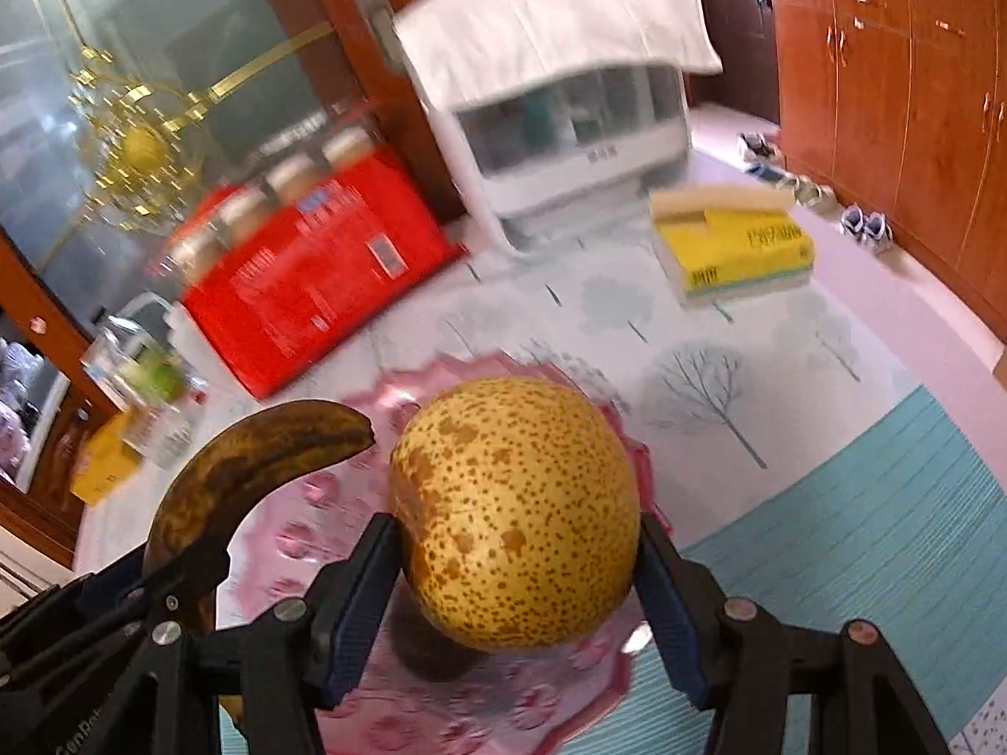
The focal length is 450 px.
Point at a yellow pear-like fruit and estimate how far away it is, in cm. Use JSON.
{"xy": [513, 488], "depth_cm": 9.4}
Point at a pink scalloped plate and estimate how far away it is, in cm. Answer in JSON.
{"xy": [481, 726], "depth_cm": 18.4}
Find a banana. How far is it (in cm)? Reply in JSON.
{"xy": [297, 438], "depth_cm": 15.9}
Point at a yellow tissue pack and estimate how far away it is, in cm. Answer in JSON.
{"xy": [726, 239], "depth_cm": 32.8}
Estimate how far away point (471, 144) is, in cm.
34.8
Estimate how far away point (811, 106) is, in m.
1.27
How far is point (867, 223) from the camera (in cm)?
122.4
